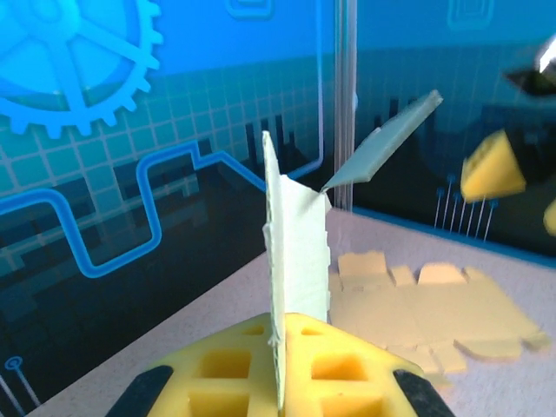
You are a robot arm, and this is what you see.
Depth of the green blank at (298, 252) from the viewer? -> 10.8 centimetres
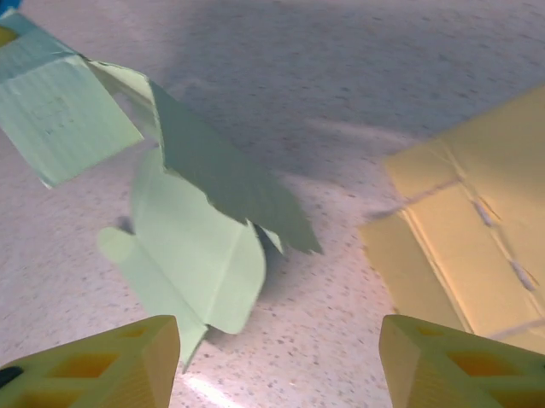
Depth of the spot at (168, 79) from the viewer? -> 38.1 centimetres
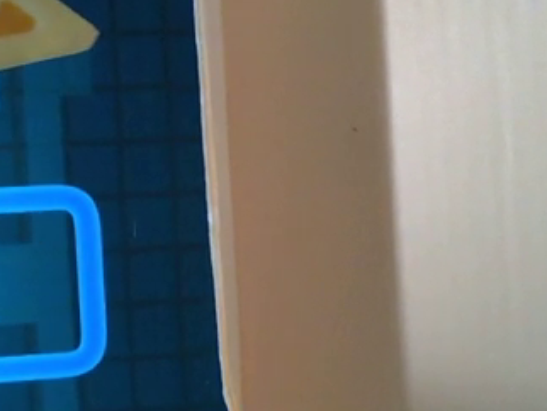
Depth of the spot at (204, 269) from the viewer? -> 46.3 centimetres
